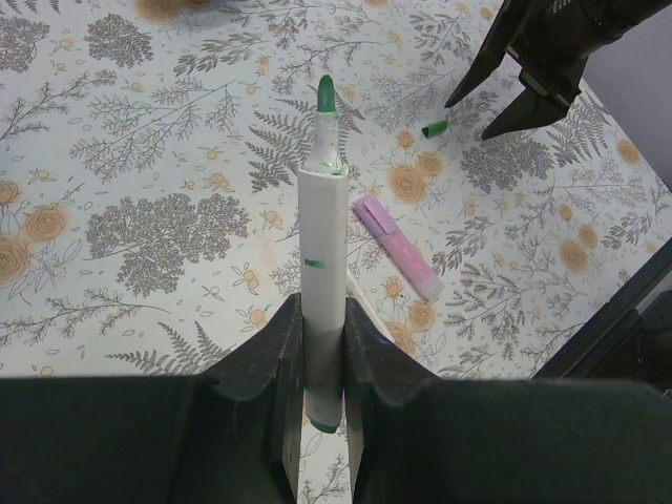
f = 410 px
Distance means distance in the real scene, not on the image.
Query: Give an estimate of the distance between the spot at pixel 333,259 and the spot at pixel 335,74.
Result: My estimate is 16.0 in.
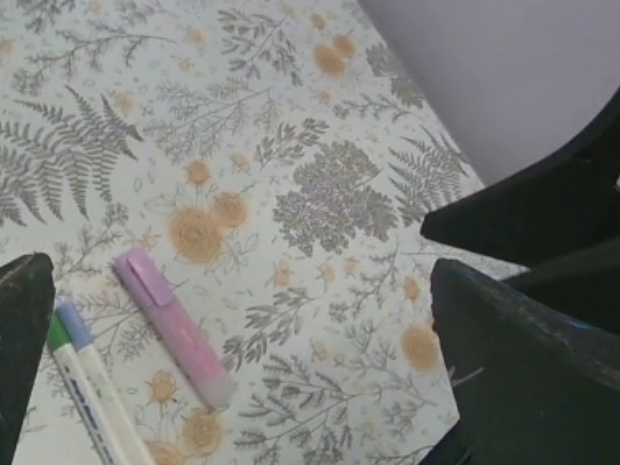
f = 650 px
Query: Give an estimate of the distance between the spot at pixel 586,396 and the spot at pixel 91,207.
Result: My estimate is 15.7 in.
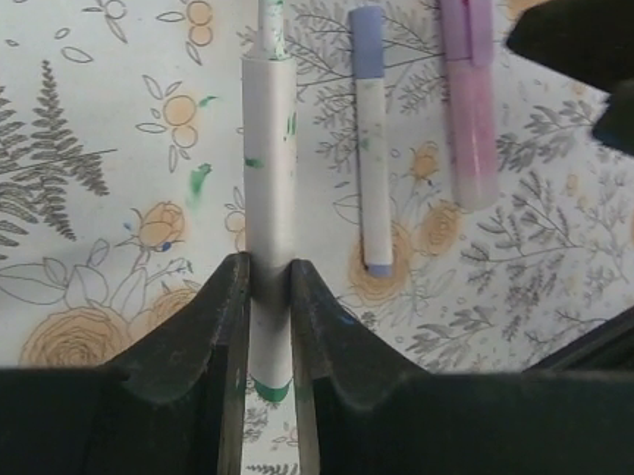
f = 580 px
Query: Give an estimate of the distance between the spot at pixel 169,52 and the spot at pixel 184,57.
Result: My estimate is 0.2 in.
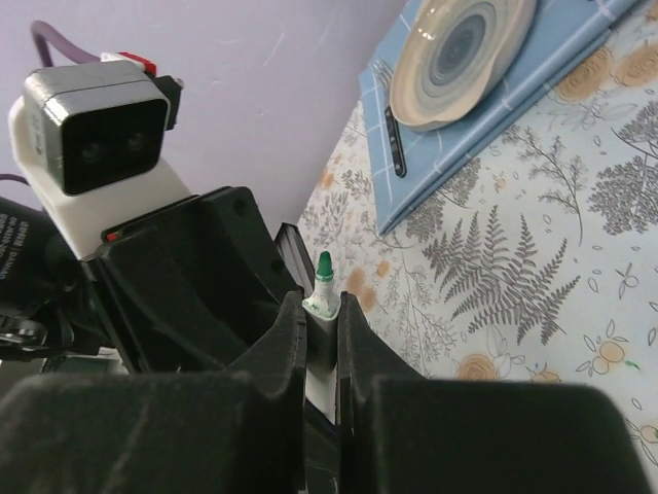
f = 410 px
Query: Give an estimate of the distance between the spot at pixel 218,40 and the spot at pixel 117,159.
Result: My estimate is 20.0 in.
